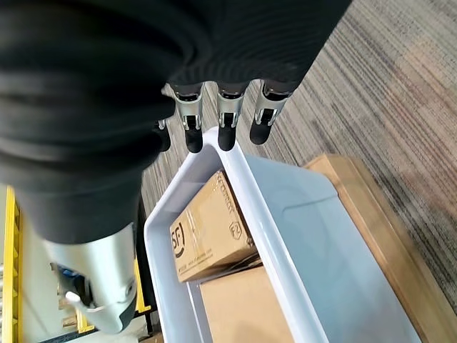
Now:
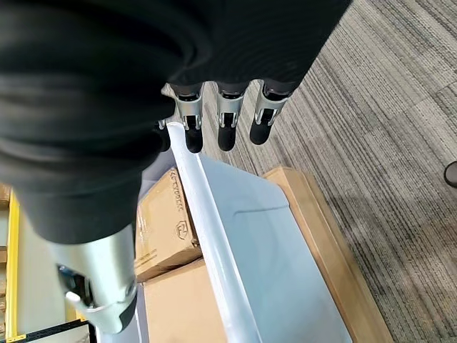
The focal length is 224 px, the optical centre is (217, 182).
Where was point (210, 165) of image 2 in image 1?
[254, 163]
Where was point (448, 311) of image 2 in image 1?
out of view
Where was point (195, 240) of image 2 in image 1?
[250, 239]
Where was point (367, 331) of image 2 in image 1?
[434, 322]
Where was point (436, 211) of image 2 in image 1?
out of view
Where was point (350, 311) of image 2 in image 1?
[415, 301]
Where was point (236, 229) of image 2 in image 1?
[288, 226]
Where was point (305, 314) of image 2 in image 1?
[367, 308]
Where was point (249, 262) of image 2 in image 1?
[304, 259]
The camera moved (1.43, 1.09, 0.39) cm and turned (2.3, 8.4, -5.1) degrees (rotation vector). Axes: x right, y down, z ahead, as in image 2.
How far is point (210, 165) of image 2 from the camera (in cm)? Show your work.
Same point in image 1: (254, 163)
Lens distortion: small
Without the rotation = (254, 163) rotated by (-2.3, -8.4, 5.1) degrees = (222, 174)
Disparity in x = 222 - 210 = 12 px
Pixels from centre = 222 - 217 = 5 px
Depth = (focal length × move right - pixels from centre × move ahead) / disparity = (224 × 1.43 - 5 × 0.39) / 12 = (320.32 - 1.95) / 12 = 318.37 / 12 = 26.5 cm
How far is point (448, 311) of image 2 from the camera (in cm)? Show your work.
Same point in image 1: out of view, so can't triangulate
Estimated depth ≈ 36.5 cm
